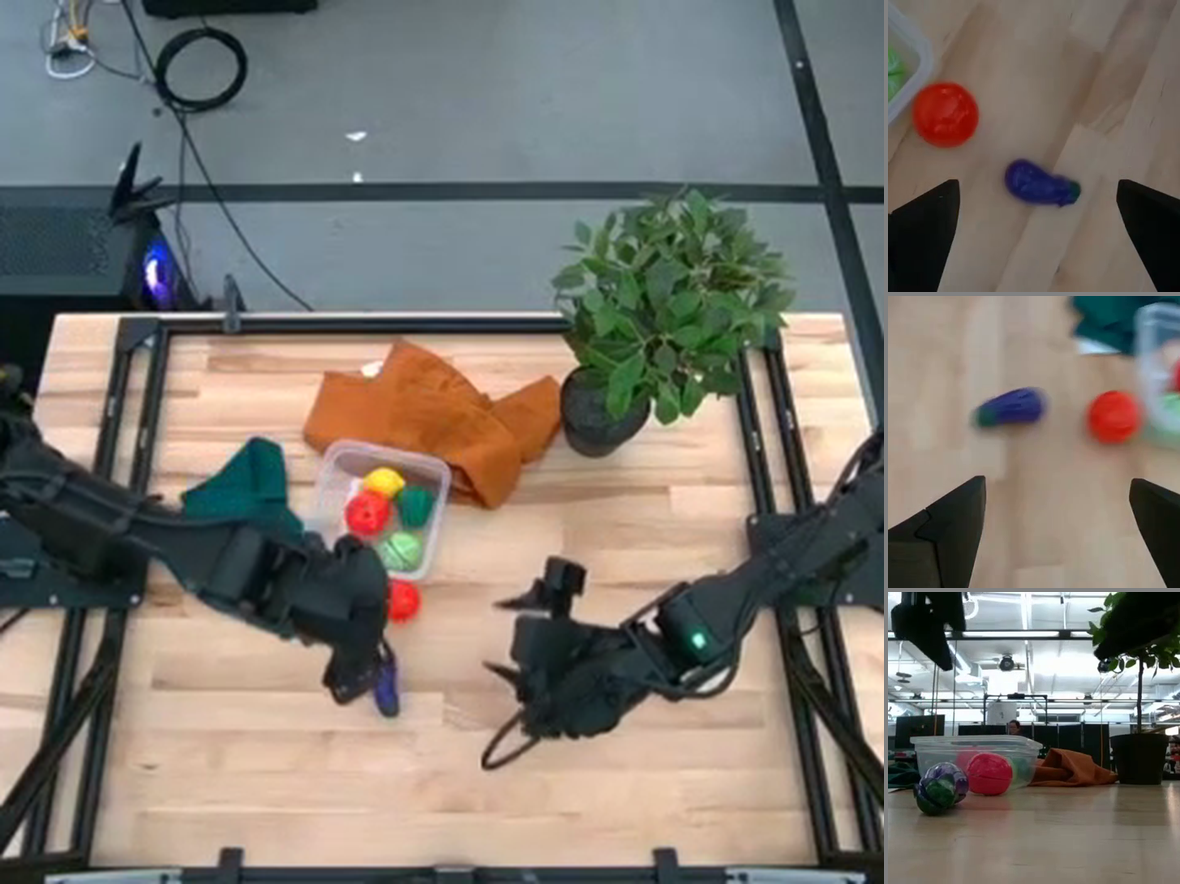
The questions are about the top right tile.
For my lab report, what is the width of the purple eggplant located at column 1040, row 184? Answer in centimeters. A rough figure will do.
roughly 3 centimeters
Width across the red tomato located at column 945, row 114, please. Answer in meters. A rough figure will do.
roughly 0.05 meters
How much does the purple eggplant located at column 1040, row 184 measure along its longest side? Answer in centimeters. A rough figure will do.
roughly 7 centimeters
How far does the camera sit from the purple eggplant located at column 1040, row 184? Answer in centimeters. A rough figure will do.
roughly 23 centimeters
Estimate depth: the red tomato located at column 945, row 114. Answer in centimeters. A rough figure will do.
roughly 20 centimeters
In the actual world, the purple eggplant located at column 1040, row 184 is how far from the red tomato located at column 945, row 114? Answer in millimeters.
roughly 97 millimeters
